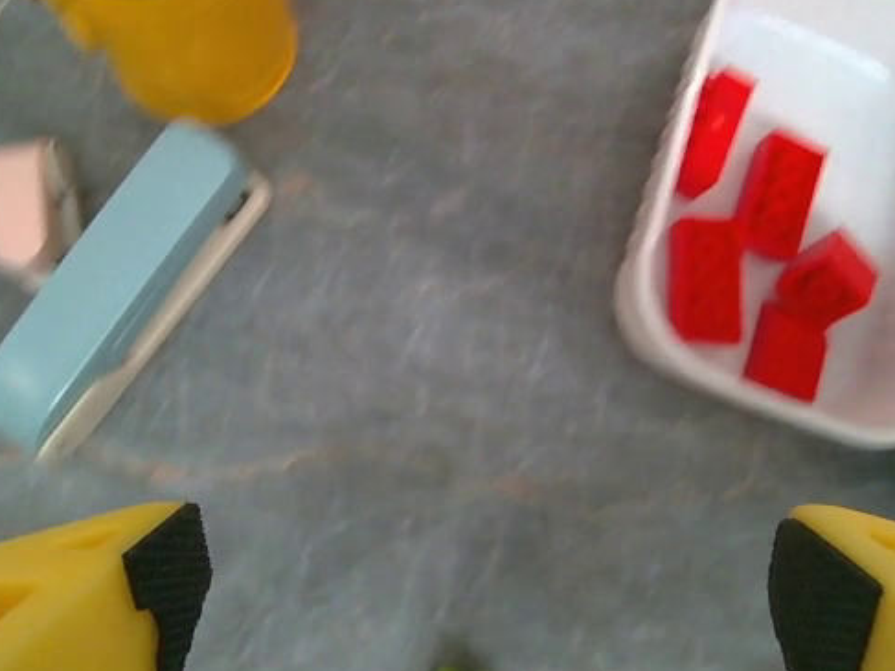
In the tool frame, the white tub located at [857, 13] is offset from the fingertips by 205 millimeters to the right, 27 millimeters up and 359 millimeters forward.
